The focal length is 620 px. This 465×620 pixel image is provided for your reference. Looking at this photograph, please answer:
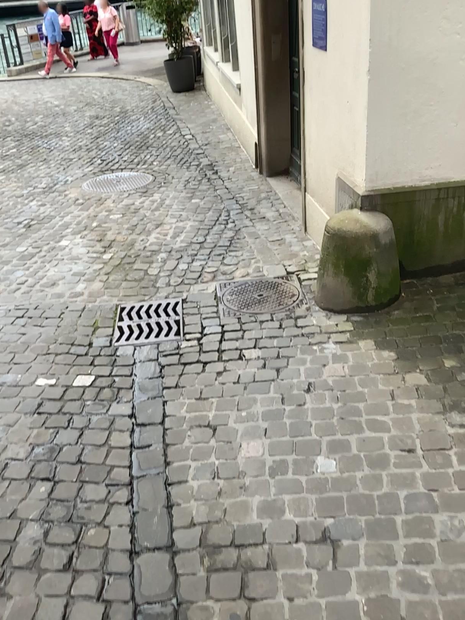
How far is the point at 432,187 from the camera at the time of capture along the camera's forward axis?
331 cm

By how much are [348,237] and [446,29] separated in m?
1.10

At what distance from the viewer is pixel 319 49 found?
11.4 ft

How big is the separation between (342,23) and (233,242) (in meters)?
1.73

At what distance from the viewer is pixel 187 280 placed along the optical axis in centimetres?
393

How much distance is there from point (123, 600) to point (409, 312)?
2.03 metres

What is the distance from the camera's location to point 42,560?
1959 mm

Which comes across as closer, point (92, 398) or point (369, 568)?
point (369, 568)

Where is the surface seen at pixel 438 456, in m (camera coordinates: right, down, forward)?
(0.73, 0.52, 2.20)

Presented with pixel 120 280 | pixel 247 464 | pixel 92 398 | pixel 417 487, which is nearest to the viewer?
pixel 417 487

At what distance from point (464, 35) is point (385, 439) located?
199 cm

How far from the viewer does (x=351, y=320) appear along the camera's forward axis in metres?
3.22

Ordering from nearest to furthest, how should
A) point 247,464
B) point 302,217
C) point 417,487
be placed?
point 417,487
point 247,464
point 302,217

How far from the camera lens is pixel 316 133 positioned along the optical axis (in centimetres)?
383

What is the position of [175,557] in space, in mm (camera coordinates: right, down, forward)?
(-176, 766, 1942)

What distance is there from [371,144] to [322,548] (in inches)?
81.4

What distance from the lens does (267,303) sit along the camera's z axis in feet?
11.7

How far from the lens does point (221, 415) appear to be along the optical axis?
2.59 m

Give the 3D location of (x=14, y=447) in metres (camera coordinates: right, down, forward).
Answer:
(-0.87, 0.55, 2.50)

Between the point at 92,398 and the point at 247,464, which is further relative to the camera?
the point at 92,398

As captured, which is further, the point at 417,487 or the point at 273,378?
the point at 273,378

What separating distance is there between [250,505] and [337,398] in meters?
0.70

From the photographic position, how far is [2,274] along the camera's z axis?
13.5 ft
